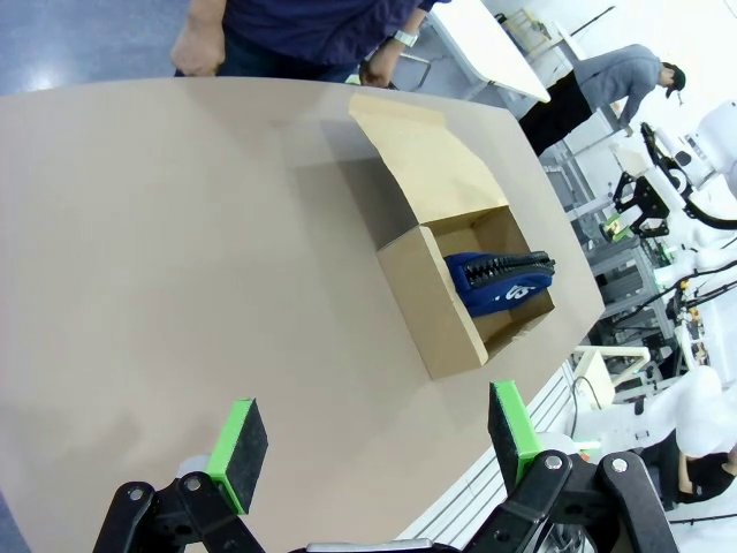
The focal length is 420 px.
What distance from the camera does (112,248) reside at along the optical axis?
336 millimetres

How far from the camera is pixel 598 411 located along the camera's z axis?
2.921ft

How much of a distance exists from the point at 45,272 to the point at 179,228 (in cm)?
14.3

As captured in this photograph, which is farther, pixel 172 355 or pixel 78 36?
pixel 78 36

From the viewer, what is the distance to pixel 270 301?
1.392 ft

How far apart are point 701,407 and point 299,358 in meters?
0.803

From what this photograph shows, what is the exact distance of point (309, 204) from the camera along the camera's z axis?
502 mm

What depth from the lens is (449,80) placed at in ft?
8.546

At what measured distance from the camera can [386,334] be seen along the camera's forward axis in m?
0.506

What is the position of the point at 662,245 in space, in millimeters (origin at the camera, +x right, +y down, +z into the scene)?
(1871, -240, 2222)

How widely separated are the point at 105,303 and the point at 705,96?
4202 millimetres

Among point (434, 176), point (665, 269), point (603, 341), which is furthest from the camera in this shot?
point (603, 341)

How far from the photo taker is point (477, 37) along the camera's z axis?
120.1cm

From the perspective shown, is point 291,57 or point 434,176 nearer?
point 434,176

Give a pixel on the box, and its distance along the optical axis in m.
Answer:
(432, 302), 0.496 m

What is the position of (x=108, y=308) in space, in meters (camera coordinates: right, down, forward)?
(-0.232, 0.022, 0.318)

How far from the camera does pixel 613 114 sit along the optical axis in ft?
9.201

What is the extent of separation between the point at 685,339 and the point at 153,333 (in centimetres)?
266.9
